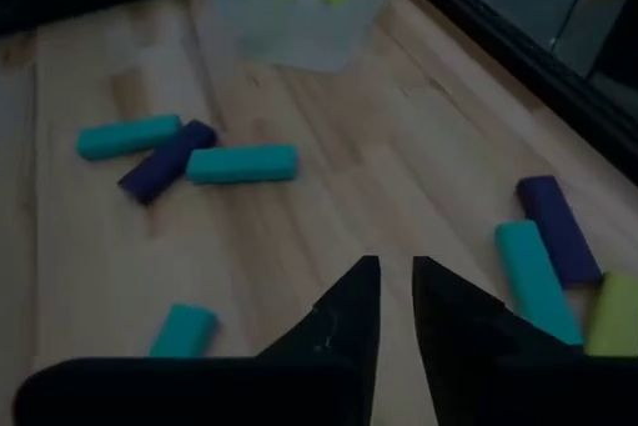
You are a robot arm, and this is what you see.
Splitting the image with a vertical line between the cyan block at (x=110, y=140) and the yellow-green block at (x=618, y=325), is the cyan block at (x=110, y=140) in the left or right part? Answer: Left
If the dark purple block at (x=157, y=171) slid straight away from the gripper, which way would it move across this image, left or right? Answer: Left
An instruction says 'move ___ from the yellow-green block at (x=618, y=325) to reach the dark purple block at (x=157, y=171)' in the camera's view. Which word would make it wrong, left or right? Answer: Right
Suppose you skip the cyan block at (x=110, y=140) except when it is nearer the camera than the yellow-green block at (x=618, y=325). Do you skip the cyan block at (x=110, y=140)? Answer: Yes
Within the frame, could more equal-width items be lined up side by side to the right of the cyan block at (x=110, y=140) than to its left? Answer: Yes
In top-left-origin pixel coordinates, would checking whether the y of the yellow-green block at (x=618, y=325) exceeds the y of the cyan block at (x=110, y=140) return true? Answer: Yes
